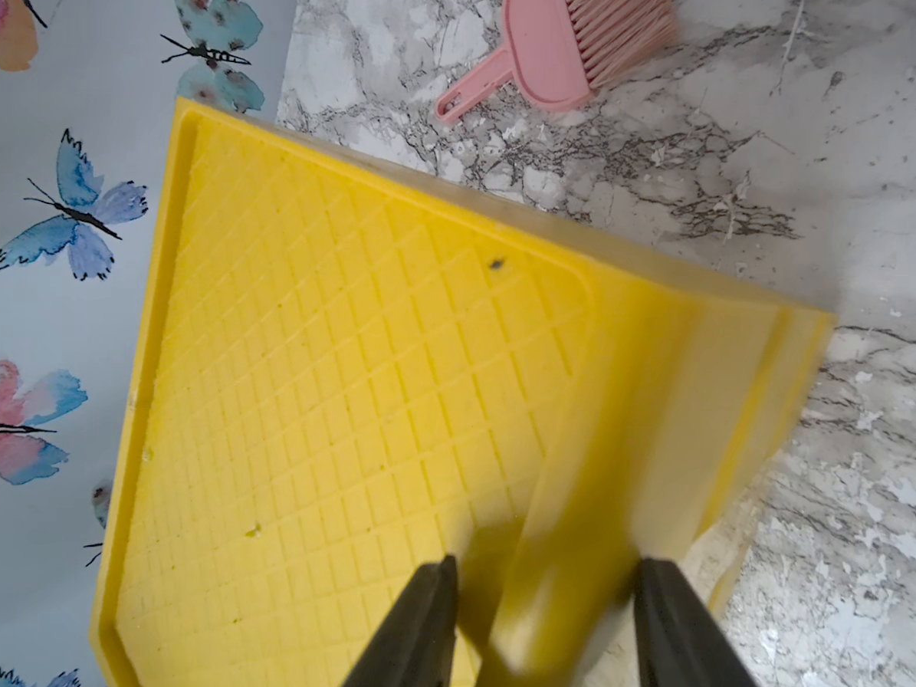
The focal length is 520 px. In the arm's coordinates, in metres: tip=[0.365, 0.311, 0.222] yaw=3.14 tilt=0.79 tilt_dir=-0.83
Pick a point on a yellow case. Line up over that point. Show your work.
Yellow case: at (428, 372)
Going straight down, the gripper lands at: (535, 597)
Gap right in the image ≈ -0.021 m
Gap up in the image ≈ 0.039 m
Image right, in the arm's axes = (cos(yaw), sin(yaw)) = (cos(3.14), sin(3.14)) = (-1.000, 0.002)
Image up, in the arm's axes = (-sin(yaw), cos(yaw)) = (-0.002, -1.000)
Move = gap right * image right + gap up * image up = -0.021 * (-1.000, 0.002) + 0.039 * (-0.002, -1.000) = (0.021, -0.039) m
New position = tip + move = (0.365, 0.311) + (0.021, -0.039) = (0.386, 0.272) m
Distance to move = sqrt(0.021^2 + (-0.039)^2) = 0.044 m
Already lined up (within 0.02 m)? 0.044 >= 0.02, so no
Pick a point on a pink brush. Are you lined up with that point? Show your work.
Pink brush: at (586, 4)
Going straight down, the gripper lands at: (535, 597)
Gap right in the image ≈ -0.096 m, after correcting for the viewing angle (in raw pixels, the point is right of the landing spot)
Gap up in the image ≈ 0.251 m
Image right, in the arm's axes = (cos(yaw), sin(yaw)) = (cos(3.14), sin(3.14)) = (-1.000, 0.002)
Image up, in the arm's axes = (-sin(yaw), cos(yaw)) = (-0.002, -1.000)
Move = gap right * image right + gap up * image up = -0.096 * (-1.000, 0.002) + 0.251 * (-0.002, -1.000) = (0.095, -0.251) m
New position = tip + move = (0.365, 0.311) + (0.095, -0.251) = (0.460, 0.060) m
Distance to move = sqrt(0.095^2 + (-0.251)^2) = 0.268 m
Lined up (within 0.02 m)? 0.268 >= 0.02, so no
